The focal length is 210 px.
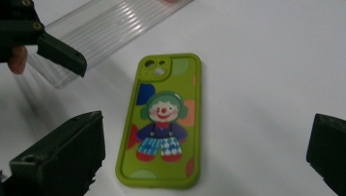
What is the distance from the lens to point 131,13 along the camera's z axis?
0.336 metres

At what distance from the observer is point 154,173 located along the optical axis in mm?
180

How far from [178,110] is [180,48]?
102mm

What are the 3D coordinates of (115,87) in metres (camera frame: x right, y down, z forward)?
(-0.069, -0.013, 0.257)

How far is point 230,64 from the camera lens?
0.805 feet

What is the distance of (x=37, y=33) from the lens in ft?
0.581

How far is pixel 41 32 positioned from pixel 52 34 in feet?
0.611

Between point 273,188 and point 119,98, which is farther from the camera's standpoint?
point 119,98

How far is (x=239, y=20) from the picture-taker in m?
0.285

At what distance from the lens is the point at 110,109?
0.788ft

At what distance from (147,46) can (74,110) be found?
0.402 ft

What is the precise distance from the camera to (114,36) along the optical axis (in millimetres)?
311

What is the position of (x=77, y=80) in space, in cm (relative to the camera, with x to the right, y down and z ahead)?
(-12.2, -2.2, 27.5)

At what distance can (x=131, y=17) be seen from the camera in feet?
1.082

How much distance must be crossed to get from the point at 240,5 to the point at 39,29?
0.255 metres

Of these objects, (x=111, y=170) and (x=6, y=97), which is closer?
(x=111, y=170)

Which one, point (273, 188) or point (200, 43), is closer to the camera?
point (273, 188)
